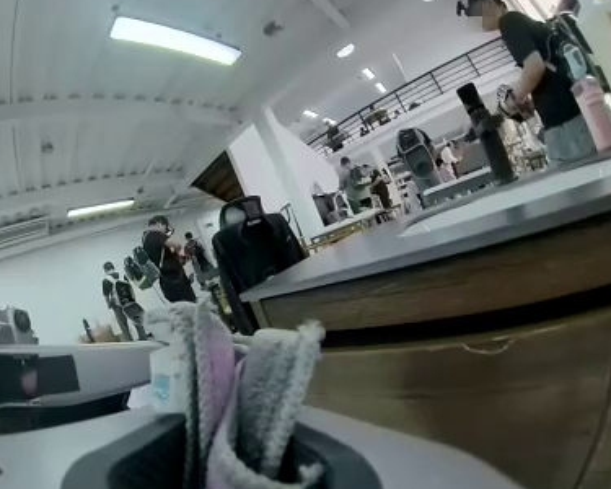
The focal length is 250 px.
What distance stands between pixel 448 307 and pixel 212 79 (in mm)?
3218

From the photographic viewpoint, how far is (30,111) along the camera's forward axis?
114.7 cm

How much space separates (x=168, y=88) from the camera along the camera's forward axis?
2.238m

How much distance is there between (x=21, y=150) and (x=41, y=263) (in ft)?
6.868

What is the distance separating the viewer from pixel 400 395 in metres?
0.246

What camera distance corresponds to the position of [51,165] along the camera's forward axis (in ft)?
6.451

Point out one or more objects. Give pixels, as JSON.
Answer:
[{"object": "cabinet doors", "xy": [497, 382]}, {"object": "folded cloth", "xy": [246, 413]}]

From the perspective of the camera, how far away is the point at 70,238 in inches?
116.00

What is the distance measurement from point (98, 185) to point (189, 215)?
1.939m

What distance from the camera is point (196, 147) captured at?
3.755m

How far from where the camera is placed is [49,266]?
100.90 inches

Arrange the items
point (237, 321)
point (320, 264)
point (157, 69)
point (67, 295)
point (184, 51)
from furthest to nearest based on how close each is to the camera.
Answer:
1. point (67, 295)
2. point (157, 69)
3. point (184, 51)
4. point (237, 321)
5. point (320, 264)

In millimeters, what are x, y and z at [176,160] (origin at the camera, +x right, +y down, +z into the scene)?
(-2148, -1543, 3836)

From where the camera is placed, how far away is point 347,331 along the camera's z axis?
28.2cm

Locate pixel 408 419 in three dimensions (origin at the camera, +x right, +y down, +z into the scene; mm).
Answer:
(129, 190, 245)

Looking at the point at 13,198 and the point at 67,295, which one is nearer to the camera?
the point at 13,198

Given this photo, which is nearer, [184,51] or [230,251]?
[230,251]

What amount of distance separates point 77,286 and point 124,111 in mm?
3012
